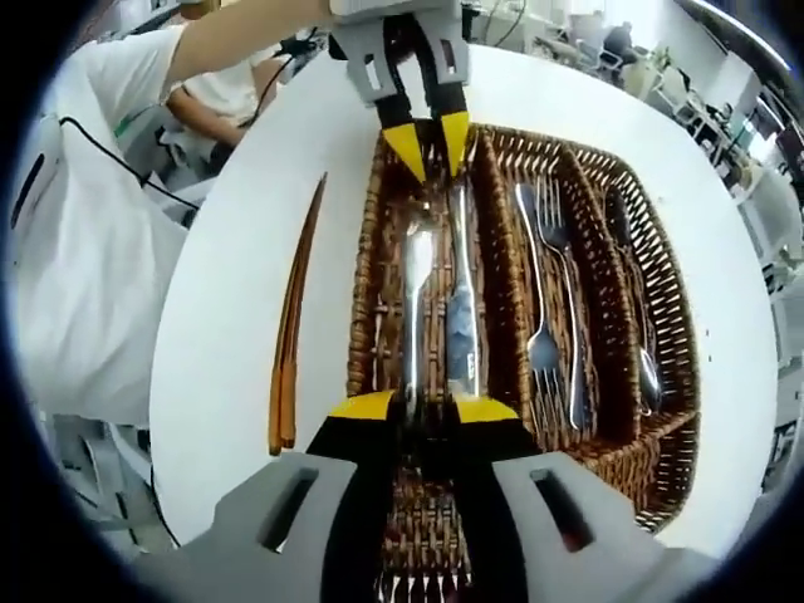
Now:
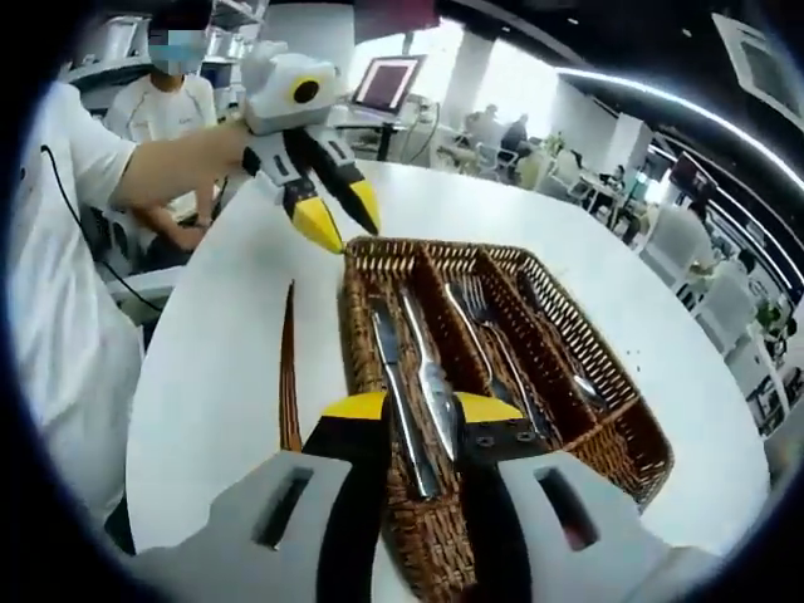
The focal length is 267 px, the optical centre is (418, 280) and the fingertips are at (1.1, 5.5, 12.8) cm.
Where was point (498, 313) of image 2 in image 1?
[574, 235]
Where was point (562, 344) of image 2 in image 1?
[641, 299]
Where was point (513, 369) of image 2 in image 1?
[572, 320]
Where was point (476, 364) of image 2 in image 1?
[516, 316]
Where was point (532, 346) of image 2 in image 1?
[605, 294]
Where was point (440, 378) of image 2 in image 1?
[473, 315]
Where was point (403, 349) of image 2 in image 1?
[437, 266]
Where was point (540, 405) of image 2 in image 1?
[590, 378]
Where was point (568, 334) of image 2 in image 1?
[652, 288]
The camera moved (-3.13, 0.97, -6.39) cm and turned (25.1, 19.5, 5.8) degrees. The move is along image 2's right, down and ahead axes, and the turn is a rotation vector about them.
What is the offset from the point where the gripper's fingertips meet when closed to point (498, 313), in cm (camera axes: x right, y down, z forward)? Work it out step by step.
Match in image 1: (574, 235)
Lens distortion: too large to triangulate
Depth: about 28.5 cm
Right of the camera: about 8.8 cm
Down from the camera: about 3.7 cm
From the fingertips = (right, down, depth) - fingertips = (8.8, 3.7, 28.5) - (1.1, 5.5, 12.8) = (7.7, -1.8, 15.7) cm
Between the fingers? no
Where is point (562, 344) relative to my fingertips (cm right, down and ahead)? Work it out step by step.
Match in image 1: (641, 299)
Lens distortion: too large to triangulate
Depth: about 27.3 cm
Right of the camera: about 16.8 cm
Down from the camera: about 7.6 cm
From the fingertips = (right, down, depth) - fingertips = (16.8, 7.6, 27.3) - (1.1, 5.5, 12.8) = (15.7, 2.1, 14.5) cm
Between the fingers? no
